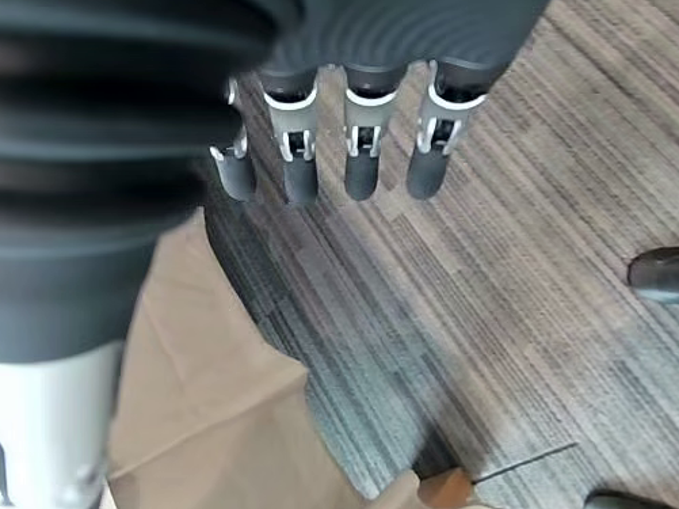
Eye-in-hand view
> Which is the more distant of the spot at pixel (374, 69) and the spot at pixel (306, 448)? Answer in a sentence.
In this photo, of the spot at pixel (374, 69) and the spot at pixel (306, 448), the more distant one is the spot at pixel (306, 448).
> Tell me the depth offset from the spot at pixel (313, 504) to the spot at pixel (523, 448). Answer in cm. Answer in a sentence.
Subtracting the depth of the spot at pixel (313, 504) from that of the spot at pixel (523, 448) gives 17.7 cm.
> Determine whether the spot at pixel (491, 323) is positioned at a distance of less than 100 cm from the camera.
yes
